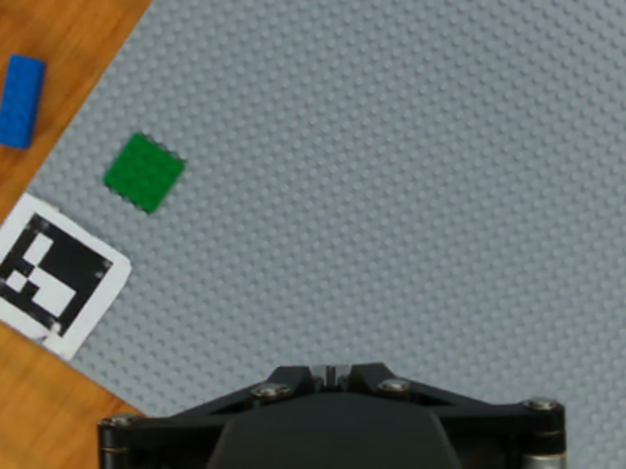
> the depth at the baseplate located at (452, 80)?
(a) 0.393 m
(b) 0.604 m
a
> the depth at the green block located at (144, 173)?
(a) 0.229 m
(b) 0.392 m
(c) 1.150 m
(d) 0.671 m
b
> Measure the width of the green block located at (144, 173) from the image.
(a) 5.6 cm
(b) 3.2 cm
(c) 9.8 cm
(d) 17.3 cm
b
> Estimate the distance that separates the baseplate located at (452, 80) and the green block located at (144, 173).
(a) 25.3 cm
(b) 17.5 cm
b
